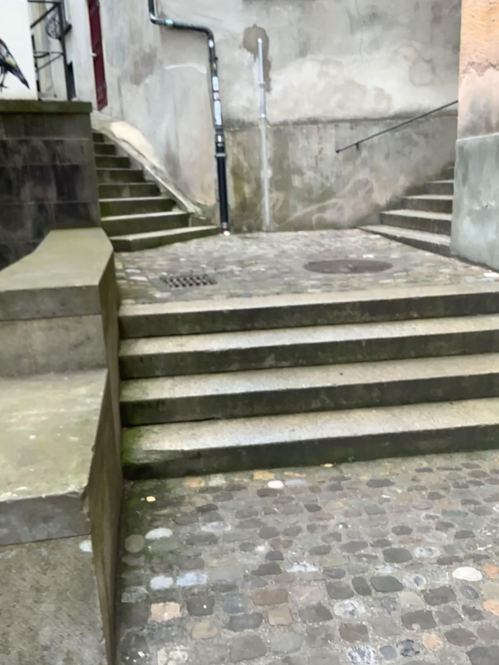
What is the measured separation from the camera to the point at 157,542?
2250 mm

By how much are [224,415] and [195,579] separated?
1.06 meters

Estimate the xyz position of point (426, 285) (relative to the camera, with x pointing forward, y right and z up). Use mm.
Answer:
(3902, 1198, 314)

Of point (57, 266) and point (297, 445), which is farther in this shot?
point (297, 445)

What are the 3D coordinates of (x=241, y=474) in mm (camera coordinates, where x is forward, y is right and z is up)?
(2747, -40, -674)

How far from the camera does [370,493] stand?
8.38 feet

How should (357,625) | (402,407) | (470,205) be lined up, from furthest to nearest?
1. (470,205)
2. (402,407)
3. (357,625)

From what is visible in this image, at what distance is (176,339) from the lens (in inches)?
134

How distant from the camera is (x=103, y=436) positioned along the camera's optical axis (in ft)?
6.49

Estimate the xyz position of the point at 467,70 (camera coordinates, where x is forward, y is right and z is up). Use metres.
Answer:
(4.38, 1.66, 1.99)

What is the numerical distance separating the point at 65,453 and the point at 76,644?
49cm

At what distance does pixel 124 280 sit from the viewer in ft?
14.2

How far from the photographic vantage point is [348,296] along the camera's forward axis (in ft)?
12.3

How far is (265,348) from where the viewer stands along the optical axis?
3.37 metres

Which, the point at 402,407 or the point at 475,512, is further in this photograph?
the point at 402,407

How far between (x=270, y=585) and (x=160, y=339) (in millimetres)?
1730

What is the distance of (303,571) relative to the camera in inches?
80.9

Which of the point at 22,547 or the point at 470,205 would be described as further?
the point at 470,205

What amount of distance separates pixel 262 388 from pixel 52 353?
124cm

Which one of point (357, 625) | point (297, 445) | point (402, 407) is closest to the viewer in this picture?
point (357, 625)

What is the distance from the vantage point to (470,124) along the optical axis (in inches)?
175

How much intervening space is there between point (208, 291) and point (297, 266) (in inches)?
34.7

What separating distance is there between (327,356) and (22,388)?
5.87 feet
